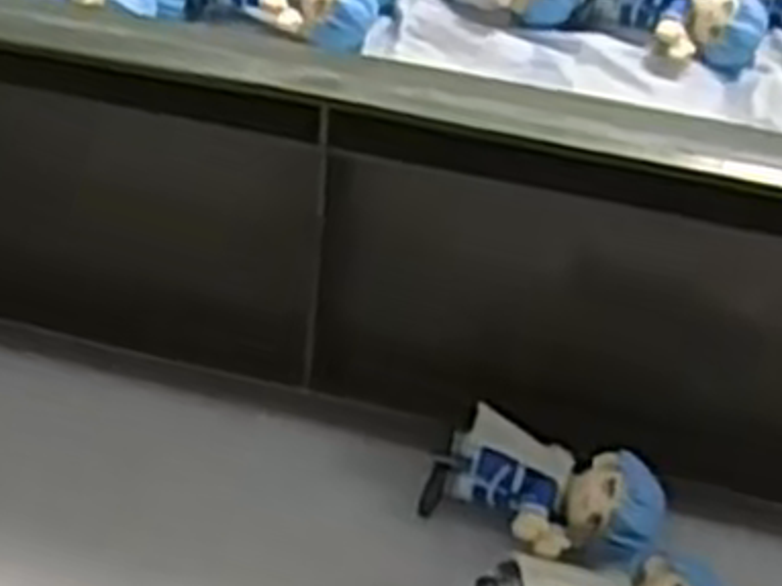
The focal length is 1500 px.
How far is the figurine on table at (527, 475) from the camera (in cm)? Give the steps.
Opposite edges: (434, 459), (662, 532)
Physical span: about 6.6 cm
Span in the image = sqrt((662 - 434)^2 + (532 - 459)^2) = 239 px
Depth = focal length * physical span / span in the image = 1500 * 6.6 / 239 = 41.4 cm
